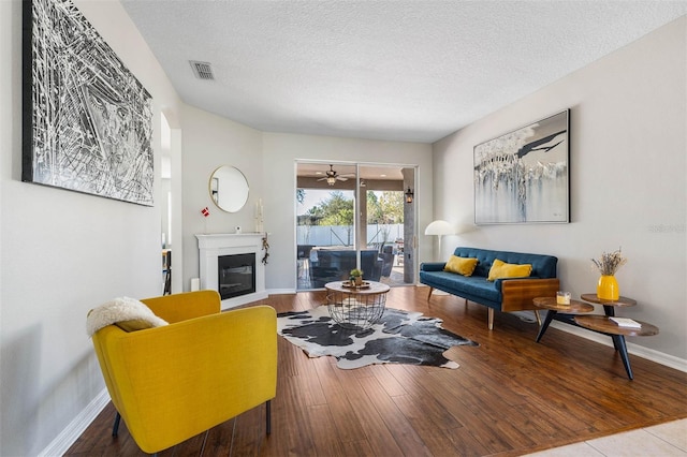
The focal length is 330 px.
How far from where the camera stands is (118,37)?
95.3 inches

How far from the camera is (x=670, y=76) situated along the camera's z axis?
2744 mm

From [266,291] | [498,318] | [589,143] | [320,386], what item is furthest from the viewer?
[266,291]

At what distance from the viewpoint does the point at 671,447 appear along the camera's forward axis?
1716mm

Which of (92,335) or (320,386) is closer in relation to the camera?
(92,335)

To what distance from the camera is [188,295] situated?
92.5 inches

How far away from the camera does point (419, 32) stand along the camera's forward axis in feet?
9.25

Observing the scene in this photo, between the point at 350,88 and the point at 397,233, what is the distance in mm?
3289

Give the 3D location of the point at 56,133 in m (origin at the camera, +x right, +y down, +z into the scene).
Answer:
(-1.40, -0.46, 1.62)

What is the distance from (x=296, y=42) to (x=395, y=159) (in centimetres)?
373

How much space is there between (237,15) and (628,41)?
342 centimetres

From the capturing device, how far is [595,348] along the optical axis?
3137 mm

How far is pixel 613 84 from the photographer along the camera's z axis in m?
3.18

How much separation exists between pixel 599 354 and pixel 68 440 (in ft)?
12.9

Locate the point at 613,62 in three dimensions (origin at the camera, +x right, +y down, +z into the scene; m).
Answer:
(2.58, -1.59, 3.17)

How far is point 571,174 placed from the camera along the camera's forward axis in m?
3.62

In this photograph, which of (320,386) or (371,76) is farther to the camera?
(371,76)

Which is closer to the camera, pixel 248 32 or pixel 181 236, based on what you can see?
pixel 248 32

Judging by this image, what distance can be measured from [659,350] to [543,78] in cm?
289

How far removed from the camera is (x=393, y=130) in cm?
566

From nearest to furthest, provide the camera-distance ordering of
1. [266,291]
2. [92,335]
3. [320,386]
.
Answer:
1. [92,335]
2. [320,386]
3. [266,291]

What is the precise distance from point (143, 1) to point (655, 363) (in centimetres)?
499

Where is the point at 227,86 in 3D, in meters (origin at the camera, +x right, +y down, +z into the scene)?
(-1.37, -1.68, 3.91)
